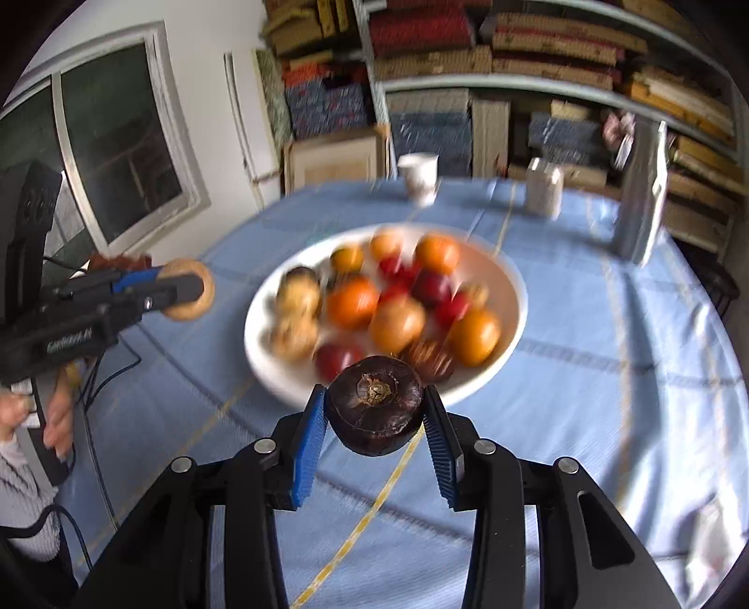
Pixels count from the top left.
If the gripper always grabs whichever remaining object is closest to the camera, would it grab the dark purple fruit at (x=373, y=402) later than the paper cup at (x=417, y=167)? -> No
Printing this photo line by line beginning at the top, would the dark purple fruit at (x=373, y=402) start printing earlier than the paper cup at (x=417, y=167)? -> No
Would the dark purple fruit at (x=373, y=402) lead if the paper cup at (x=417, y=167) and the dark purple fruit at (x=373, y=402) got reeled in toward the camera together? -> Yes
